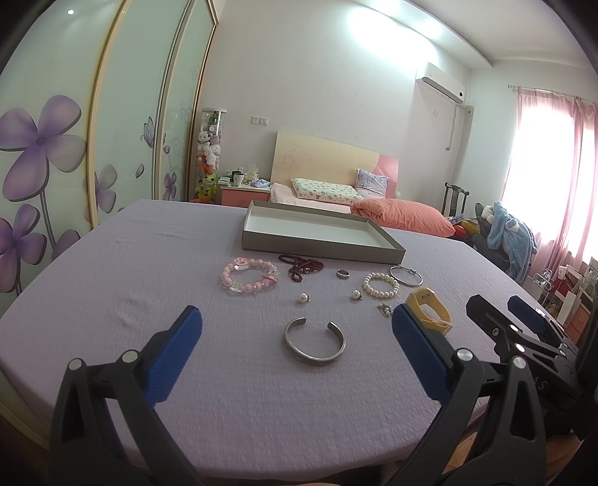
**Question:** What depth does the camera see the spot at (345, 198) at (m)?
**Answer:** 2.07 meters

**Question:** What's the depth to the spot at (144, 190) (m)?
**Answer:** 1.23 meters

**Question:** Say which is more distant from the camera: the spot at (495, 252) or the spot at (455, 189).
**Answer:** the spot at (455, 189)

**Question:** the depth at the spot at (450, 321) (m)?
**Answer:** 0.27 meters

**Question:** What distance is the spot at (287, 165) from the camera at (m)?
**Answer:** 2.29 meters

